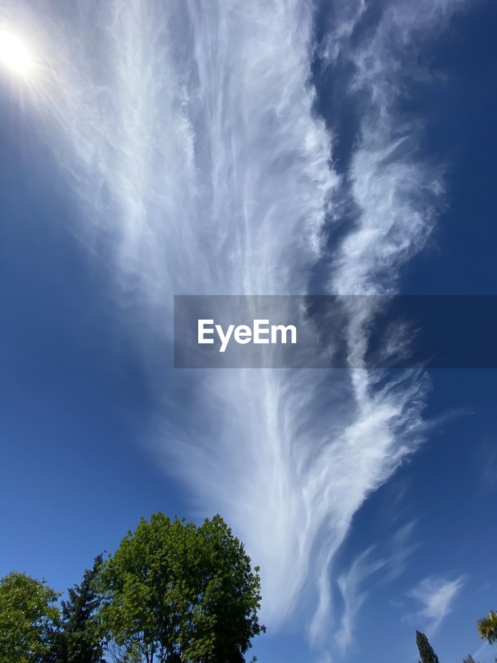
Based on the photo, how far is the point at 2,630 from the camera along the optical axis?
95.3 ft

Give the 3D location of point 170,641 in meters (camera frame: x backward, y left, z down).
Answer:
(-21.44, 4.65, 18.48)

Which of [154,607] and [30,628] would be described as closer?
[154,607]

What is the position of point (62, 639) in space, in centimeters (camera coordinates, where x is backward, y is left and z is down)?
(-3594, 1861, 3082)

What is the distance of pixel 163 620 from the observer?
2192cm

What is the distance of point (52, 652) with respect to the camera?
36.1m

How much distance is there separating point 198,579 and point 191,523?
3.81 meters

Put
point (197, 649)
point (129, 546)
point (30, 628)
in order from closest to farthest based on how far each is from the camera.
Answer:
point (197, 649) → point (129, 546) → point (30, 628)

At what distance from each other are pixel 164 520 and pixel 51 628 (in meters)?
23.0

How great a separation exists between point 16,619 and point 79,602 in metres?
12.5

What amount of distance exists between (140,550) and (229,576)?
6.29 metres

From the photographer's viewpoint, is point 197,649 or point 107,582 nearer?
point 197,649

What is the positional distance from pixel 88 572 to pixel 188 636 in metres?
28.0

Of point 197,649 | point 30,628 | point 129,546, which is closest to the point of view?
point 197,649

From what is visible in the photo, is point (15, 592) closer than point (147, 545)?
No

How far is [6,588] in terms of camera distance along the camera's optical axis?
3238 centimetres

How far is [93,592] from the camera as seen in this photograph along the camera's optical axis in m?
41.0

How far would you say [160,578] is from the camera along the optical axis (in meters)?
23.5

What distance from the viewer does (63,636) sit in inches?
1436

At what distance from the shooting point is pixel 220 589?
78.8ft

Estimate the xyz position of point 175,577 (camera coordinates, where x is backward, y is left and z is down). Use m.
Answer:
(-23.36, 4.73, 15.96)

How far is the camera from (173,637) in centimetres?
2155

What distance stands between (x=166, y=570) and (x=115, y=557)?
404 cm
